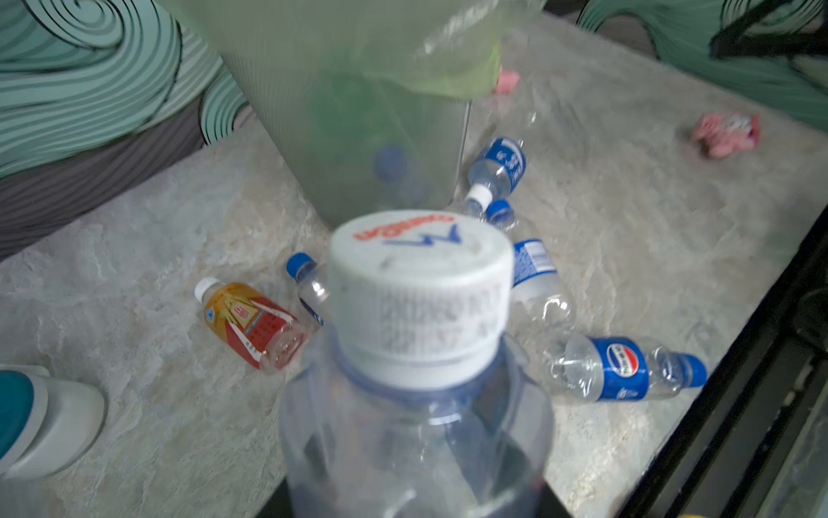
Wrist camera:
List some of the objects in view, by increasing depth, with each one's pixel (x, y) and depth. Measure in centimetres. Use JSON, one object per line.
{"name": "translucent trash bin", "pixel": [355, 146], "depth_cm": 25.2}
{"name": "orange labeled bottle", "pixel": [262, 332], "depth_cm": 28.9}
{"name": "pink plush toy", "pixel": [721, 136], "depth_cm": 39.6}

